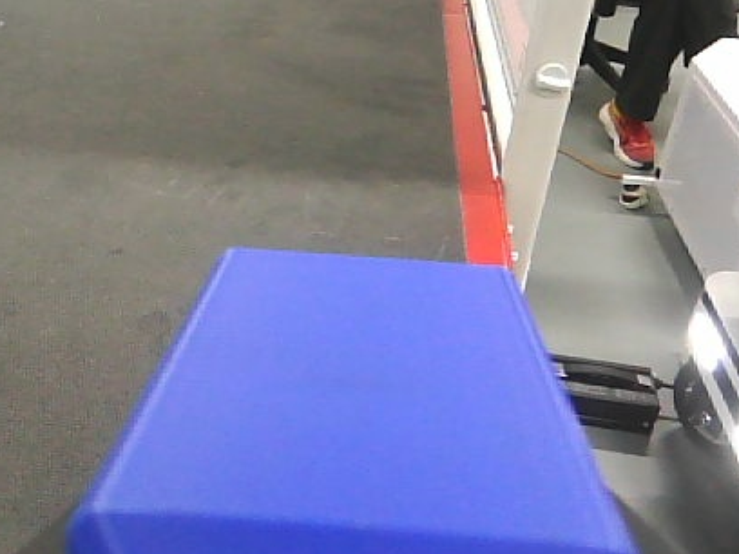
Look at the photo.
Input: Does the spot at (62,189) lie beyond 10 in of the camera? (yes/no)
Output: Yes.
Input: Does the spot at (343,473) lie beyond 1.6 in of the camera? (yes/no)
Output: Yes.
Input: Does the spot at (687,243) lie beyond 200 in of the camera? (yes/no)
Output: No.
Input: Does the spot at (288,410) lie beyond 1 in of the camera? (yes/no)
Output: Yes.
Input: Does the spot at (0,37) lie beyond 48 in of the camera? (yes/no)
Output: No.
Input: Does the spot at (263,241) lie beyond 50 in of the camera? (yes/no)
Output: No.
